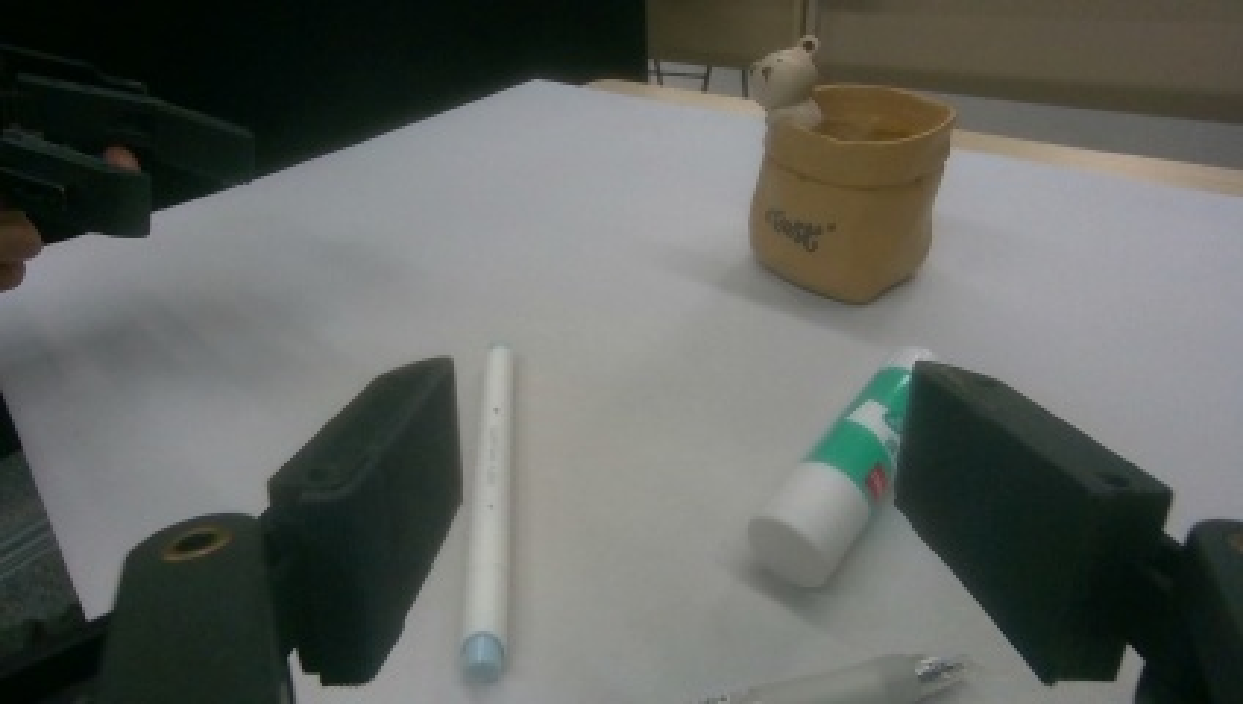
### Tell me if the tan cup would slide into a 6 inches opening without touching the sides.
Yes

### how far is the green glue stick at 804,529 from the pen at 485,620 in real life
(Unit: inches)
3.6

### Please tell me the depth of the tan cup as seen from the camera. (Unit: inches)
10.3

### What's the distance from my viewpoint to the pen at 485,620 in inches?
6.8

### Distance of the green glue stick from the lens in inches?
6.8

